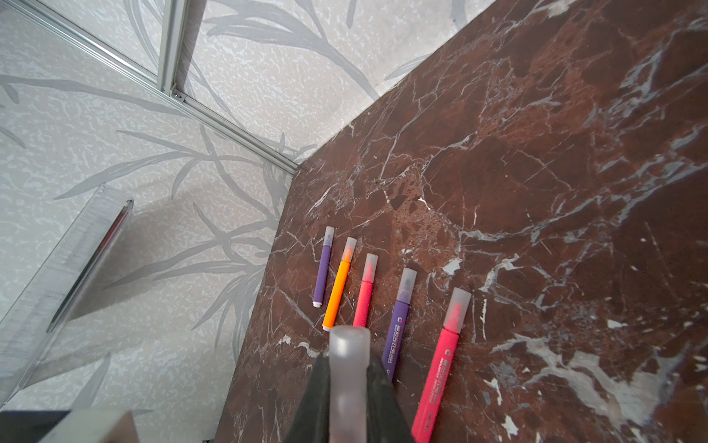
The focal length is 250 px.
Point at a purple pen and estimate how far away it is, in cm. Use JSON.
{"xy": [318, 297], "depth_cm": 41.0}
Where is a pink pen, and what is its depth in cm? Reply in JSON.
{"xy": [429, 407], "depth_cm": 21.4}
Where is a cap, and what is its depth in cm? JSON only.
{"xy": [453, 322], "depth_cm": 22.5}
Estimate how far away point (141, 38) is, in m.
0.564
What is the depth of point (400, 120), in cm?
43.6
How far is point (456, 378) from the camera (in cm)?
21.7
